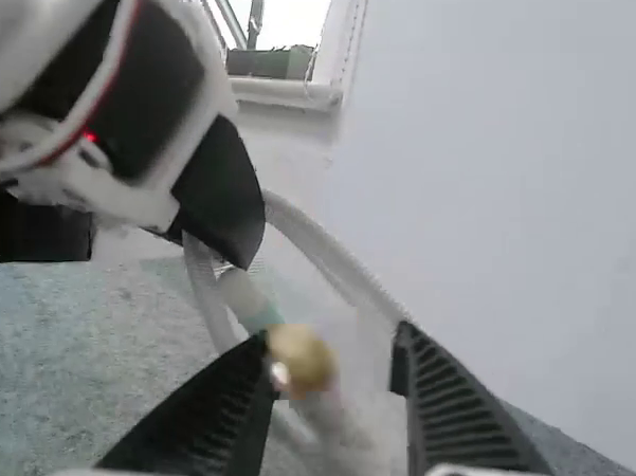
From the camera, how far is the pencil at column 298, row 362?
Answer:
That's 12.1 centimetres.
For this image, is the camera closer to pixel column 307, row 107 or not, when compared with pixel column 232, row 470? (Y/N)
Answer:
N
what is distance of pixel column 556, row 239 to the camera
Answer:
Around 41.5 centimetres.
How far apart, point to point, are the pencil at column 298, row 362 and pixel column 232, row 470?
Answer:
approx 4.0 centimetres
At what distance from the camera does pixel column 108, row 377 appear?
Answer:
Depth: 31.9 centimetres.
